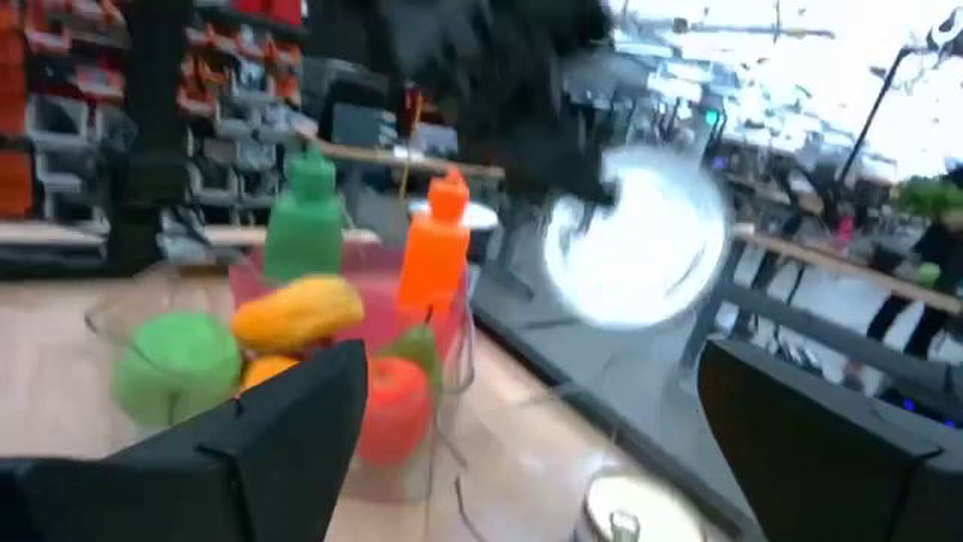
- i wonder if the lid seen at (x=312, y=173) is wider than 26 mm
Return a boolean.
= true
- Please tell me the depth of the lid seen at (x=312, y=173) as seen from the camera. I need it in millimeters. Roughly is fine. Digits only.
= 524
